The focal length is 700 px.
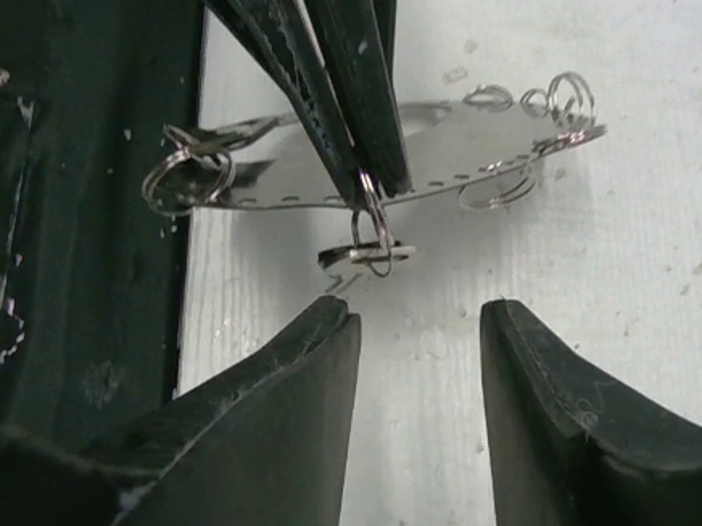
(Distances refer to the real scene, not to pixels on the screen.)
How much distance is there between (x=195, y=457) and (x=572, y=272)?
0.23 meters

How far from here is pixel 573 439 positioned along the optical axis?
0.07 m

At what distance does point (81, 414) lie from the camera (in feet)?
0.88

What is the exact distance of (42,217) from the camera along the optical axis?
286 millimetres

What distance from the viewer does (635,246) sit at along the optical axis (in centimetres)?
28.1

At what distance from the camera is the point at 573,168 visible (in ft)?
0.95

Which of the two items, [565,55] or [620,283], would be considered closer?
[620,283]

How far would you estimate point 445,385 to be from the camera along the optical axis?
0.27 m

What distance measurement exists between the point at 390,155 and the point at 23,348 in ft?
0.63

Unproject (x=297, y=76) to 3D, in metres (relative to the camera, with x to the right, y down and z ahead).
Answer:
(-0.010, -0.035, 0.131)

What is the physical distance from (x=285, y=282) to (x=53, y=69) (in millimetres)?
133

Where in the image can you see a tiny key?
(366, 254)

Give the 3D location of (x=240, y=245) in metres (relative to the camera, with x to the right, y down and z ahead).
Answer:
(-0.042, -0.007, 0.284)

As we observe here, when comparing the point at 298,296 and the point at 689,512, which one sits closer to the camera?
the point at 689,512

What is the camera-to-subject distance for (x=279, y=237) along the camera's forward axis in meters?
0.28

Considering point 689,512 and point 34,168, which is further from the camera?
point 34,168

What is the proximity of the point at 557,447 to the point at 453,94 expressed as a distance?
9.68 inches

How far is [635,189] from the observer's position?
28.7 centimetres

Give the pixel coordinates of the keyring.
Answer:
(479, 150)
